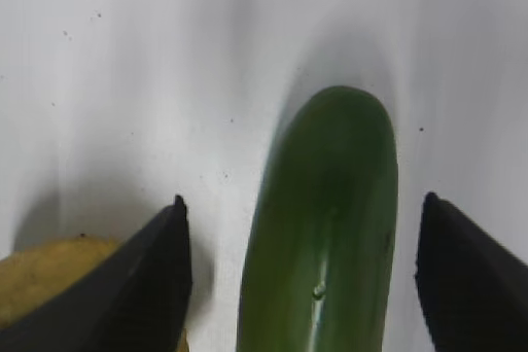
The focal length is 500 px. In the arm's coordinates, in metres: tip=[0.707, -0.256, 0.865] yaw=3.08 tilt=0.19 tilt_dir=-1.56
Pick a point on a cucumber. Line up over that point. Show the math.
Cucumber: pixel (321, 249)
Where the gripper would land: (303, 206)
Gap right in the image ≈ 0.005 m
Gap up in the image ≈ -0.010 m
Image right, in the arm's axes = (cos(yaw), sin(yaw)) = (cos(3.08), sin(3.08)) = (-0.998, 0.062)
Image up, in the arm's axes = (-sin(yaw), cos(yaw)) = (-0.062, -0.998)
Move = gap right × image right + gap up × image up = 0.005 × (-0.998, 0.062) + (-0.010) × (-0.062, -0.998) = (-0.004, 0.010) m
Goal = tip + move = (0.707, -0.256) + (-0.004, 0.010) = (0.703, -0.246) m
Distance to move = √((-0.004)² + 0.010²) = 0.011 m
Lined up already (within 0.02 m)? 0.011 < 0.02, so yes
